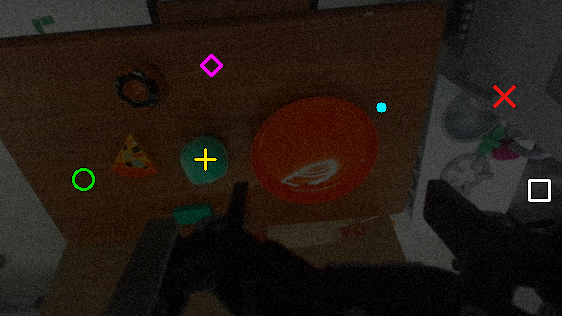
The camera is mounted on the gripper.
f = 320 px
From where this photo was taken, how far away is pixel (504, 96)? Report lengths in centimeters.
~55.0 cm.
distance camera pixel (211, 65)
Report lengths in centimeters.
~39.6 cm.
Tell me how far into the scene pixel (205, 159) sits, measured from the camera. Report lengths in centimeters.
~41.0 cm.
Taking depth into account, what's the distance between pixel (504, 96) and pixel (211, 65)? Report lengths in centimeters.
~49.1 cm.
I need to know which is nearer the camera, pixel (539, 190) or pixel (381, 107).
Pixel (381, 107).
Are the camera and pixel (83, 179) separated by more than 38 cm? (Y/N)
Y.
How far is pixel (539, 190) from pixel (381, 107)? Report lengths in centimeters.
~144.0 cm.
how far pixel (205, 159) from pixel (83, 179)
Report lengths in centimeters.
~21.0 cm.
